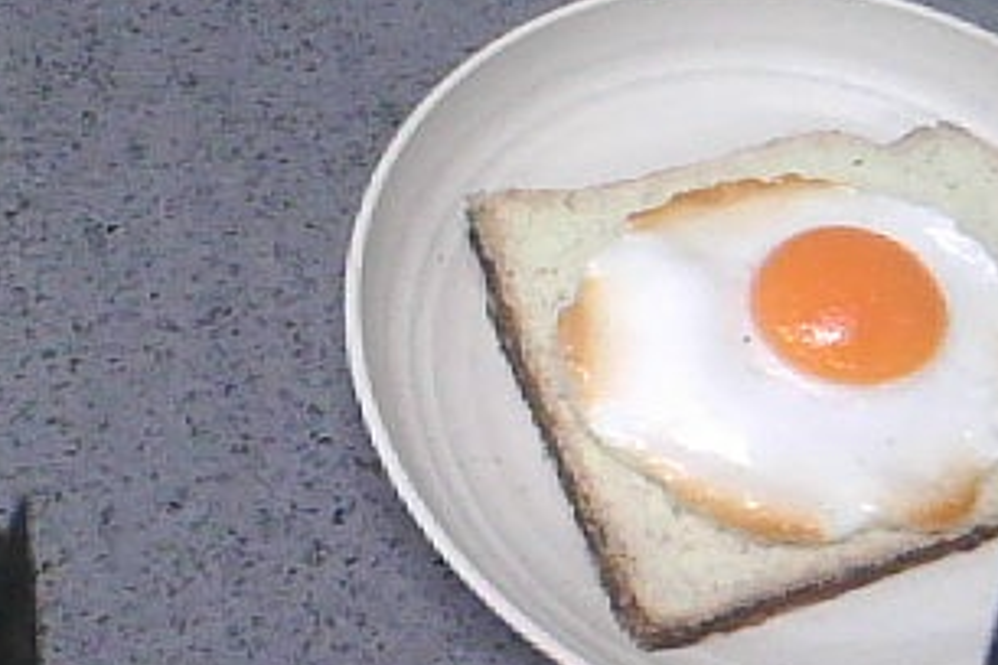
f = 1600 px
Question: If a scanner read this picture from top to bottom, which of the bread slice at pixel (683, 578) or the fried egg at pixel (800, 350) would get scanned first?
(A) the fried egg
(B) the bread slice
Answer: (A) the fried egg

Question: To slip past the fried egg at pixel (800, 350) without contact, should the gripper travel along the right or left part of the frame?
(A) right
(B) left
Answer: (B) left

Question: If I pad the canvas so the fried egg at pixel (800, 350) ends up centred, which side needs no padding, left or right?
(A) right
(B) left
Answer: (B) left

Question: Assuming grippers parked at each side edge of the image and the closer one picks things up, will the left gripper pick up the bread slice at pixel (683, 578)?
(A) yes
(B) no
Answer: (B) no

